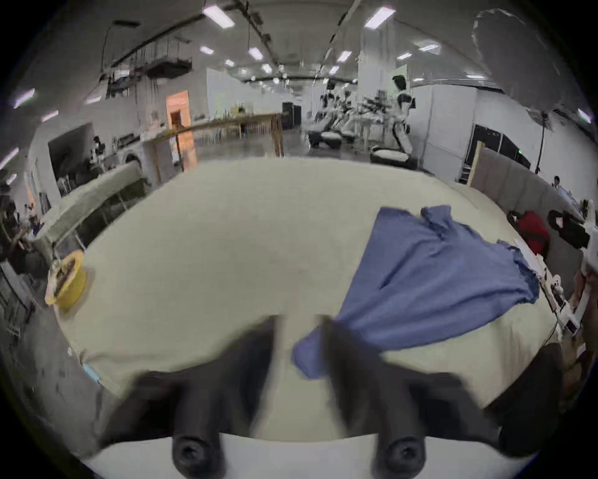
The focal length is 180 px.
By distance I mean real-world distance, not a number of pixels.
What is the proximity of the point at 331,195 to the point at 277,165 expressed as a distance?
1.402 ft

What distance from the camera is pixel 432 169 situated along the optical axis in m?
2.487

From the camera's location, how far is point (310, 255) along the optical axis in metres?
0.329

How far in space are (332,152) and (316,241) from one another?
11.575ft

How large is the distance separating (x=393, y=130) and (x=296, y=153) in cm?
185.7

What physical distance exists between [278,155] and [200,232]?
1578 millimetres

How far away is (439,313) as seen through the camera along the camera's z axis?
215 mm

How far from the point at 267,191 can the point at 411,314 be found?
1.735 feet

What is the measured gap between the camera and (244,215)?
1.477 ft

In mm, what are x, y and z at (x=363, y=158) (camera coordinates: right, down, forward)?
(1207, -1547, 2987)

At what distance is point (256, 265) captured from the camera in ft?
1.011

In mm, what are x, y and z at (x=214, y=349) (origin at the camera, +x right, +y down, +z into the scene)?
(-110, 142, 185)

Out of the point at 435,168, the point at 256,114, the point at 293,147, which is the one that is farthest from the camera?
the point at 293,147

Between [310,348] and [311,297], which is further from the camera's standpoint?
[311,297]

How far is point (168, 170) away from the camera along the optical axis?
1.975m

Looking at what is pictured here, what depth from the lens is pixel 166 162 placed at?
188.8 centimetres

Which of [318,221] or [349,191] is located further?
[349,191]

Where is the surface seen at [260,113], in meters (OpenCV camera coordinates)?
(-0.373, -1.202, 1.389)

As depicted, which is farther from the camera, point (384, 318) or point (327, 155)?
point (327, 155)

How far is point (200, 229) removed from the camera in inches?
15.74

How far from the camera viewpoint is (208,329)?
20.6cm

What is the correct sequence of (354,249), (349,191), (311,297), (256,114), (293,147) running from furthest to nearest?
1. (293,147)
2. (256,114)
3. (349,191)
4. (354,249)
5. (311,297)

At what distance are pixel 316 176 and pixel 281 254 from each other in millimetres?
471
